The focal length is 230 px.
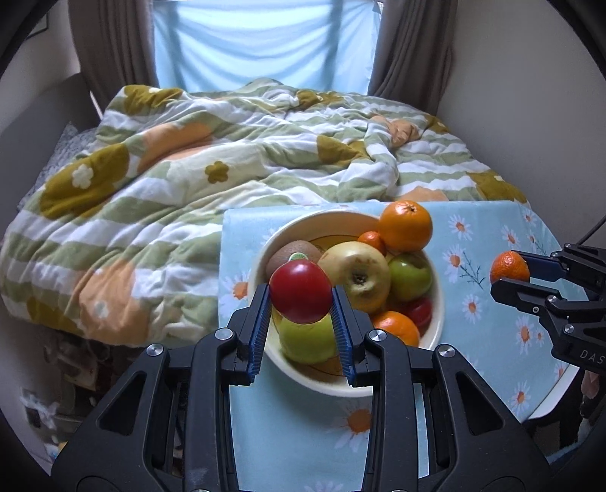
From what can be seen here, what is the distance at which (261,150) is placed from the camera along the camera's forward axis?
623mm

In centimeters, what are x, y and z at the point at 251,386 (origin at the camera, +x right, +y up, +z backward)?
(-4.6, -14.2, -17.5)

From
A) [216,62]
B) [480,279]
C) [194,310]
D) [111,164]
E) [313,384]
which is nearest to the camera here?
[313,384]

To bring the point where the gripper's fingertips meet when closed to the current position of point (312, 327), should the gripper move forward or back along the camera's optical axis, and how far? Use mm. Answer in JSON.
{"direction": "forward", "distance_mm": 35}

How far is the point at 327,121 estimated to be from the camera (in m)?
0.854

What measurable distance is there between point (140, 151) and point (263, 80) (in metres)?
0.763

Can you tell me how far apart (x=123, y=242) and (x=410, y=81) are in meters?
1.597

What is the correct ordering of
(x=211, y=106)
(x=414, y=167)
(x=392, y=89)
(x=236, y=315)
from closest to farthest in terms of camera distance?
(x=236, y=315), (x=211, y=106), (x=414, y=167), (x=392, y=89)

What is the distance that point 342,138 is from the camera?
77.8 centimetres

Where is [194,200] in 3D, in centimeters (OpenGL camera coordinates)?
(-27.9, 8.0, -56.1)

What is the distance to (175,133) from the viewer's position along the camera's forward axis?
58.8 centimetres

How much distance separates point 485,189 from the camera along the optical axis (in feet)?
1.884

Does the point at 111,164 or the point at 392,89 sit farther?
the point at 392,89

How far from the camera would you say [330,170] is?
0.656 metres

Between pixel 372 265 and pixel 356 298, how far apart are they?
0.030 metres

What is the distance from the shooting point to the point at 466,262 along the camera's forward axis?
0.275 meters

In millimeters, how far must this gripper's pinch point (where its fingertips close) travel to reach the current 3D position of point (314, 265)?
25

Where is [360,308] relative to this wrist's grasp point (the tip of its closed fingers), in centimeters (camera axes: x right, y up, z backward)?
(4.8, -2.8, -4.7)

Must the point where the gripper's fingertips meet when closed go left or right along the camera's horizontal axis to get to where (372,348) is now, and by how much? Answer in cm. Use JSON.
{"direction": "right", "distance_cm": 2.5}

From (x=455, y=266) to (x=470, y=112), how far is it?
115.0 centimetres

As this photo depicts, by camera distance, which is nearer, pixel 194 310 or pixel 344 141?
pixel 194 310

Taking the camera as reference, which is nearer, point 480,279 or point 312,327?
point 312,327

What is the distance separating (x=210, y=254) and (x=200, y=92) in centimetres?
108.5

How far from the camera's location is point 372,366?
0.211 ft

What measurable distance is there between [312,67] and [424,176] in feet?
3.224

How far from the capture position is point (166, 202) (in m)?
0.530

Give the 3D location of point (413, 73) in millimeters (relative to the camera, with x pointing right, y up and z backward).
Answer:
(682, 955, -1057)
